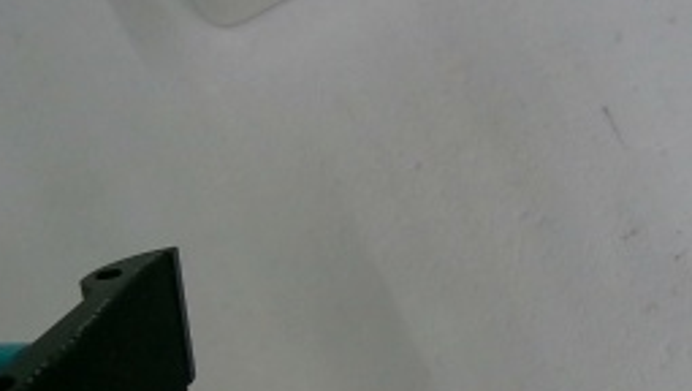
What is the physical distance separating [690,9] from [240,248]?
0.18 metres

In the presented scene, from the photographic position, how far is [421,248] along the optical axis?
0.648 feet

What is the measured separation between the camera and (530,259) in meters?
0.20

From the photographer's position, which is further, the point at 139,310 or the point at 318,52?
the point at 318,52

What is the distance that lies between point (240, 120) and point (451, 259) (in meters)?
0.08

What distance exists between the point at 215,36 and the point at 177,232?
2.58 inches

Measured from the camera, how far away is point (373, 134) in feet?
0.66

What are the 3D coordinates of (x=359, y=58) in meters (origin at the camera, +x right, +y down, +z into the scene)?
(0.005, -0.046, 0.203)

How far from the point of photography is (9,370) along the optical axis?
66 mm

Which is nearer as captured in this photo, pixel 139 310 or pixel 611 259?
pixel 139 310

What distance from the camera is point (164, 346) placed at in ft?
0.31

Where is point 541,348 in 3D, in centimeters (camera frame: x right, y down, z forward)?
(6.7, 5.3, 19.5)

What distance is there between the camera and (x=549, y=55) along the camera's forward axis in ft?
0.67

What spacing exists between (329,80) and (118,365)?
0.14m

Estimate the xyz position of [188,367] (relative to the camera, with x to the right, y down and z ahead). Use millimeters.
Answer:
(-28, 31, 107)

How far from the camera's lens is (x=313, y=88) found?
201 millimetres

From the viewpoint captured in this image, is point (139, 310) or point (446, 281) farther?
point (446, 281)

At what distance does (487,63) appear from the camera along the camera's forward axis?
0.667ft

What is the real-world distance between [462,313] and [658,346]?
72 mm

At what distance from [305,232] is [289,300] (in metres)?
0.02

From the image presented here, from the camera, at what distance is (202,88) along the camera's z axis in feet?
0.66
